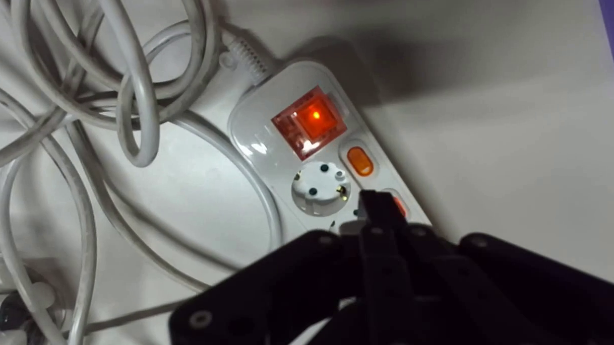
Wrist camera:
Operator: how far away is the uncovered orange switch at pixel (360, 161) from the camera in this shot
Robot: around 236 mm
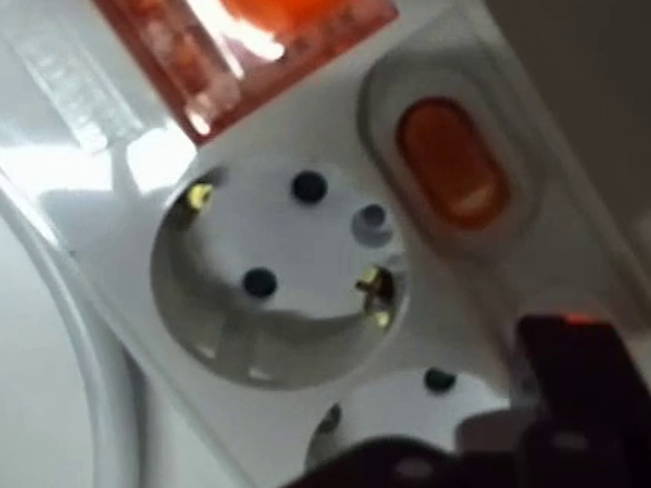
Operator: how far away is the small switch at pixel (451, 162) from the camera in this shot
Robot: around 167 mm
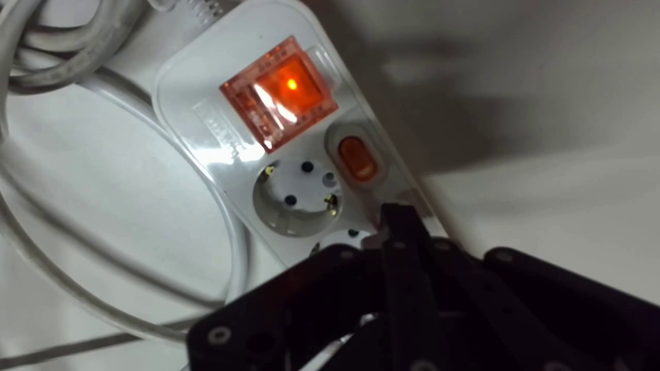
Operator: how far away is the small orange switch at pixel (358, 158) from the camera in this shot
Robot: around 161 mm
